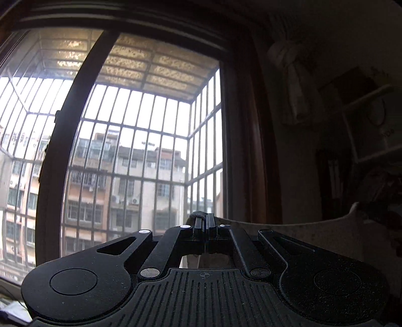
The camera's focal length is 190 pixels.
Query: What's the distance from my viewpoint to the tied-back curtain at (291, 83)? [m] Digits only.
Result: 0.822
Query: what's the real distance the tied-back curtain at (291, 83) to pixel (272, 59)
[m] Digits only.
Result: 0.205
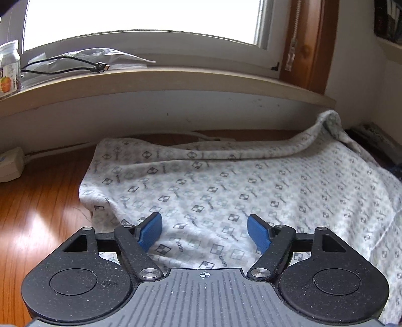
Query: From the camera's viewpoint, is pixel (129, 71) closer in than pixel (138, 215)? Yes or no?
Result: no
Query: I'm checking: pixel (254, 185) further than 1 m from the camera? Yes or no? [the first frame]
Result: no
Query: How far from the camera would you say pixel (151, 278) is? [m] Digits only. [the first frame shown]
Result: 0.057
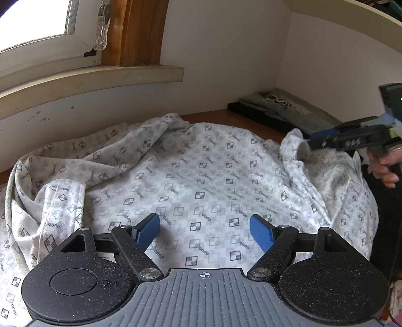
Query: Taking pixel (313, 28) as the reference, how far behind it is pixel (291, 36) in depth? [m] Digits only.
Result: 0.075
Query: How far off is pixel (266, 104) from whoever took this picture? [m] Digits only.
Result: 0.500
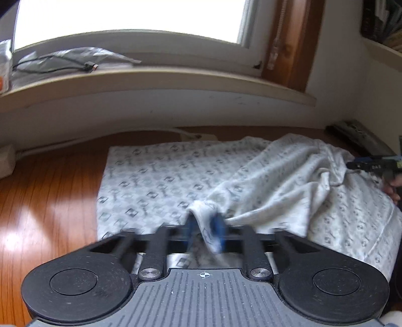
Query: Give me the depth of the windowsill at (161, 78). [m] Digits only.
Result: 0.249
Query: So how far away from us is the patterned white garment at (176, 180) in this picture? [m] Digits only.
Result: 0.219
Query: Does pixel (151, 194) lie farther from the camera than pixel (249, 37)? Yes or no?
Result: no
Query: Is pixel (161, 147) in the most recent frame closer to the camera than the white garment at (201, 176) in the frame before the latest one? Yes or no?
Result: no
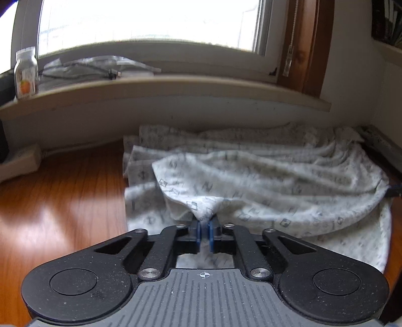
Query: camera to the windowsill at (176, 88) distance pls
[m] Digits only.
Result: 0.280
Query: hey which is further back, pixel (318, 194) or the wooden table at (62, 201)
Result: pixel (318, 194)
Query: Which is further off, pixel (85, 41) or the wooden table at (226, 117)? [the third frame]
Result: wooden table at (226, 117)
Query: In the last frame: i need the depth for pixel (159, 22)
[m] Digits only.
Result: 0.317
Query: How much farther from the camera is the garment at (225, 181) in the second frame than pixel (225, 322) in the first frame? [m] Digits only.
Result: 0.176
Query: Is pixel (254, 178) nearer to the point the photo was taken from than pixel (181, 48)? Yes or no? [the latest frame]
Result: yes
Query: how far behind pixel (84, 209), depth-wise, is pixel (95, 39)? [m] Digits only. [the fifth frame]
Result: 0.104
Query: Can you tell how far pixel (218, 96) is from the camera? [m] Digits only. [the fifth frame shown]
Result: 0.314
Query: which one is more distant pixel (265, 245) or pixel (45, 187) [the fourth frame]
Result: pixel (45, 187)
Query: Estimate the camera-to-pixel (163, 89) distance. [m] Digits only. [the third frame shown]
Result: 0.334
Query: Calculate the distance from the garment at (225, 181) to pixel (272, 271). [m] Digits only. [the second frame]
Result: 0.156
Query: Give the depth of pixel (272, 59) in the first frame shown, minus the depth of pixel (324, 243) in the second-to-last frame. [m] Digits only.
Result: 0.708
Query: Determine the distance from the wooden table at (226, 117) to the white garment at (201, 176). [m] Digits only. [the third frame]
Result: 0.286
